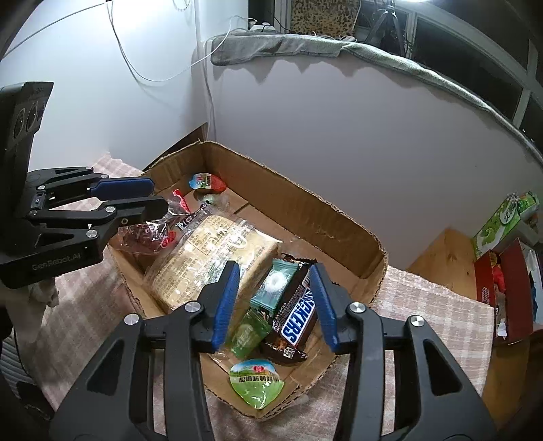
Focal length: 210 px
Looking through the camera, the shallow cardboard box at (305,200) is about 199 mm away.
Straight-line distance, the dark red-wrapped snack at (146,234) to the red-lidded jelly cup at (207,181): 110 mm.
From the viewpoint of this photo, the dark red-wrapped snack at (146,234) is 173 mm away.
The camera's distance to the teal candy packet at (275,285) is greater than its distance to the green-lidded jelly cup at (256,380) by 43 mm.
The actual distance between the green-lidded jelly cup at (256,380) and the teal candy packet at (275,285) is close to 77 mm.
